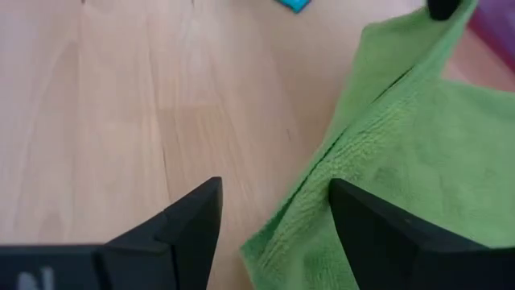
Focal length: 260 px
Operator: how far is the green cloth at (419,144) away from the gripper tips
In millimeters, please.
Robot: 140 millimeters
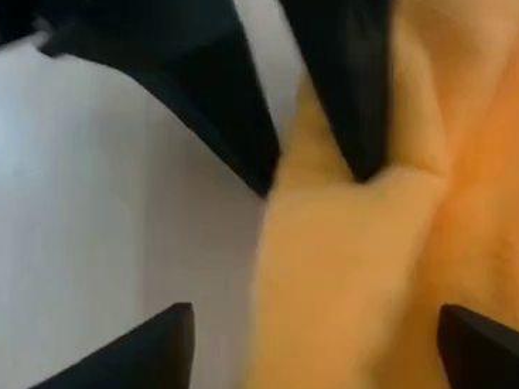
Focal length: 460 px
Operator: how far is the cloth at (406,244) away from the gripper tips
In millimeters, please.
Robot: 35 millimeters
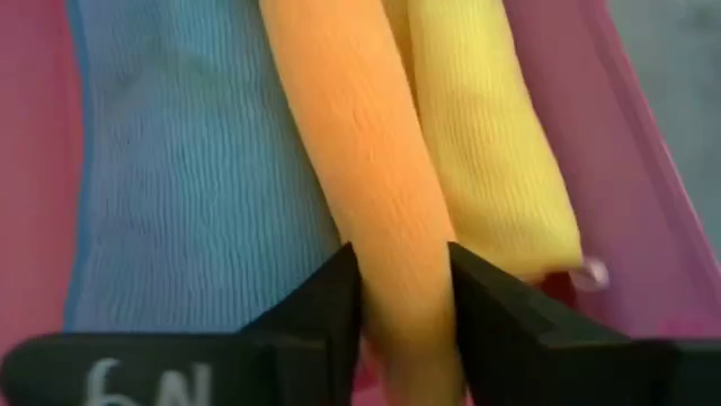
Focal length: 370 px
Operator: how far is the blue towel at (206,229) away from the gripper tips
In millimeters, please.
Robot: 57 millimeters
